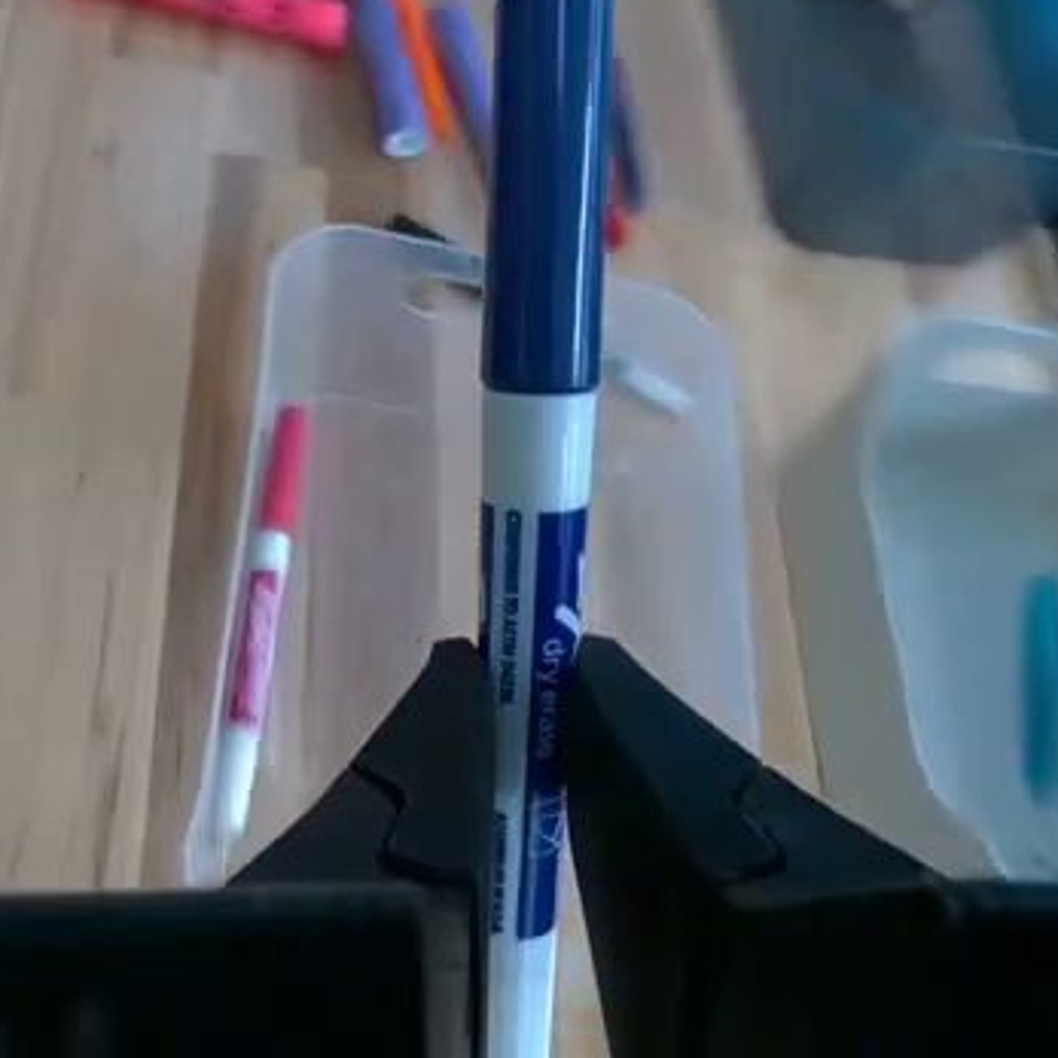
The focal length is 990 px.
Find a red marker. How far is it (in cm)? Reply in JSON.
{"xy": [254, 632], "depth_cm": 29.7}
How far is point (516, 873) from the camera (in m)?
0.097
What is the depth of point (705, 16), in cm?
49.1
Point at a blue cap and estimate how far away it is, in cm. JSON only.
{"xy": [544, 144], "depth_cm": 8.9}
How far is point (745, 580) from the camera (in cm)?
36.7
